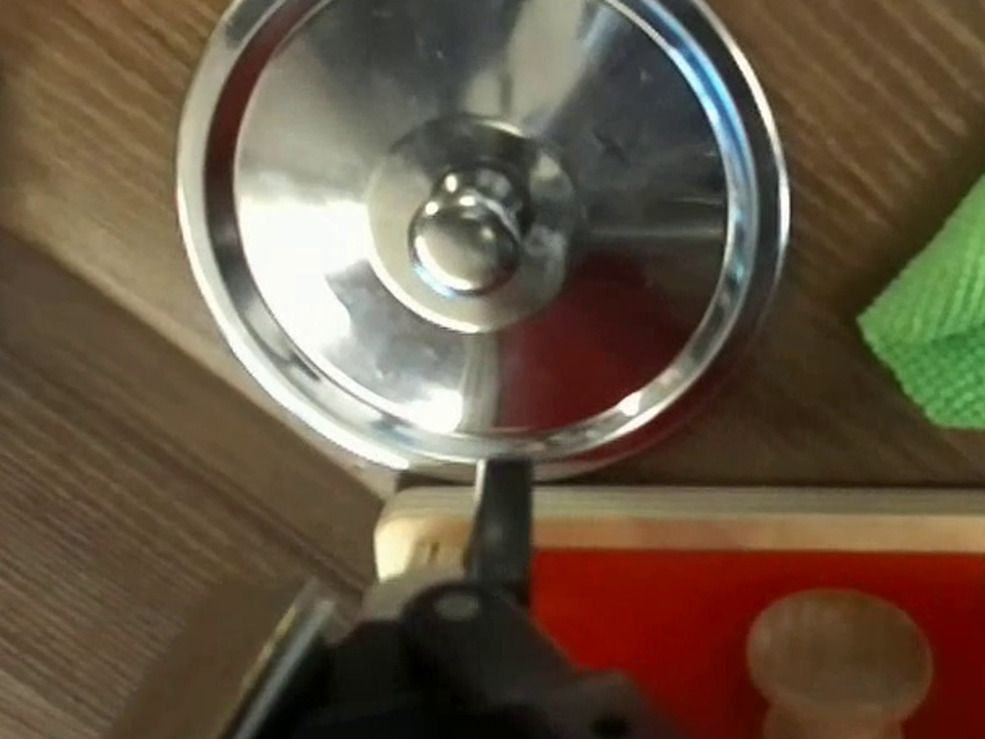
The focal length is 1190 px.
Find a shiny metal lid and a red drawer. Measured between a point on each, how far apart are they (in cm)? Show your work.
Shiny metal lid: at (352, 180), depth ≈ 19.4 cm
Red drawer: at (661, 627), depth ≈ 18.3 cm
Offset across the image ≈ 8.6 cm
Depth offset = 19.4 − 18.3 = 1.1 cm
Total distance = √(offset across the image² + depth offset²) = √(8.6² + 1.1²) = 8.7 cm
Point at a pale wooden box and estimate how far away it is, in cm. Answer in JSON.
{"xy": [708, 517], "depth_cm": 20.2}
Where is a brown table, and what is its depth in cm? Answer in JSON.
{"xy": [80, 358], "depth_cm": 21.7}
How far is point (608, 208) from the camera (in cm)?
19.1
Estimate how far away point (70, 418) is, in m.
0.224
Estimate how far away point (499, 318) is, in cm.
20.1
